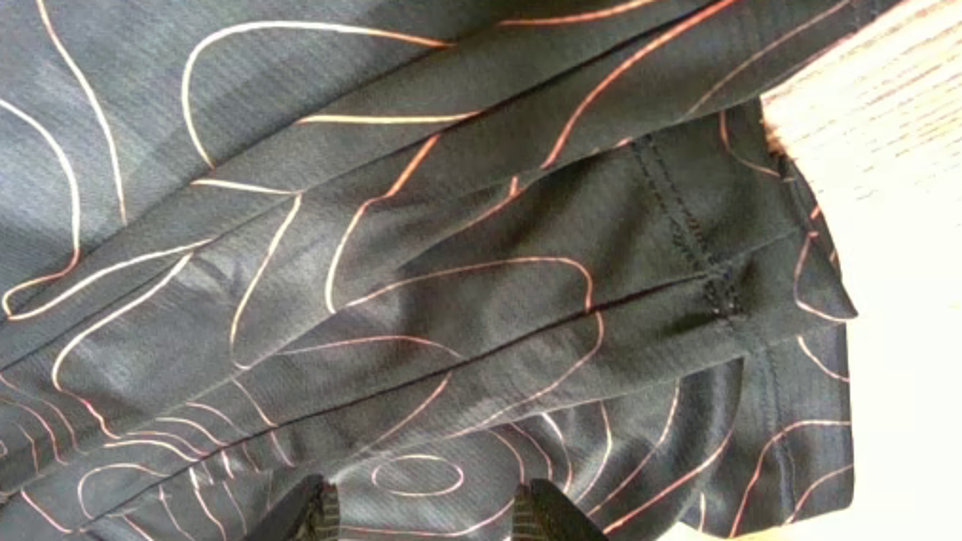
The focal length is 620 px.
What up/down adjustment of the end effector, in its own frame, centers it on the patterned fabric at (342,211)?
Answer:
The TCP, moving up or down in gripper coordinates to center on the patterned fabric at (342,211), needs to go 3.0 centimetres up.
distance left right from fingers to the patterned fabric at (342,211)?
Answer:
The side-to-side move that centers the gripper on the patterned fabric at (342,211) is 1.8 centimetres left.
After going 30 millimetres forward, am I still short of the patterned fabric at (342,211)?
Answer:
yes
